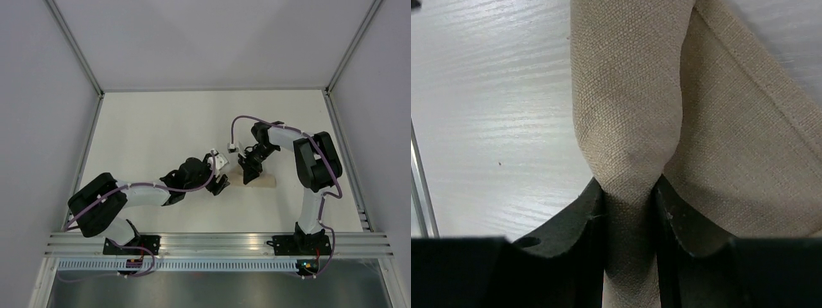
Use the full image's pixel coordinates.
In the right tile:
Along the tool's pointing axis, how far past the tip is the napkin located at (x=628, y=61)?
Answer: 11mm
